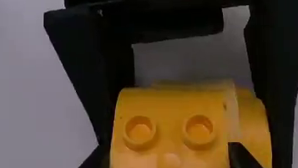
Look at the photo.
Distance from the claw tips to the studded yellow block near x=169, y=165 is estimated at 1.0 cm.
